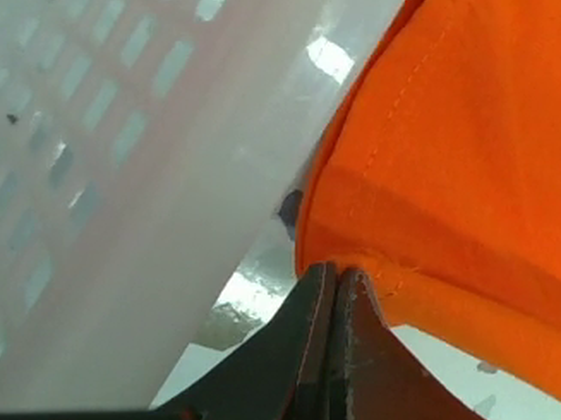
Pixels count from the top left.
Distance between the spot at (277,357) and the white slatted basket at pixel (74,81) please
In centimeters, please.
5.3

What's the z-distance of the spot at (26,366) from the camera in centimeters?
8.8

So is the white slatted basket at pixel (74,81) further from the camera than 6 centimeters, would you say?
Yes

Let me check the distance from the spot at (23,172) to the spot at (493,110). In centimeters, please.
13.7

When you look at this photo, can you tell me which of the two, the spot at (493,110) or the spot at (23,172), is positioned farther away from the camera that took it?
spot at (493,110)

Which would the camera see as farther away: the spot at (328,287) or the spot at (277,357)?
spot at (328,287)

What is the distance between the camera and the spot at (510,57) in centimeters?
19.2

Could you estimate how far the spot at (146,338) is from the camera in centimeters?
8.4

